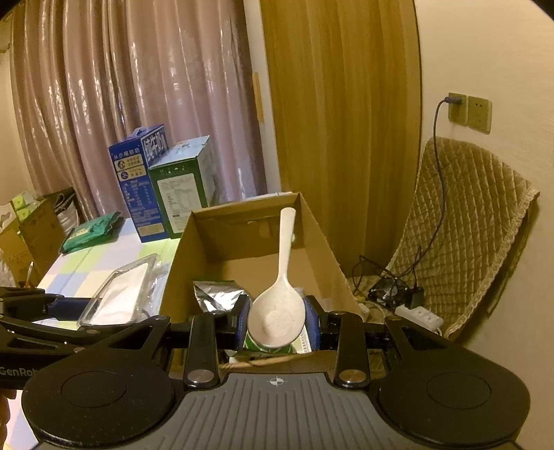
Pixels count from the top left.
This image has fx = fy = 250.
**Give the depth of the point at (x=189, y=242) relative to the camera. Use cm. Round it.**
About 43 cm from the camera.

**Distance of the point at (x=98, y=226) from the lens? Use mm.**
About 663 mm from the camera.

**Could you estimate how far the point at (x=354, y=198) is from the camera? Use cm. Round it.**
Its depth is about 84 cm.

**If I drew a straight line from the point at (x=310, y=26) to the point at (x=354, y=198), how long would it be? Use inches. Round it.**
23 in

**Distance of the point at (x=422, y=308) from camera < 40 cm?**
No

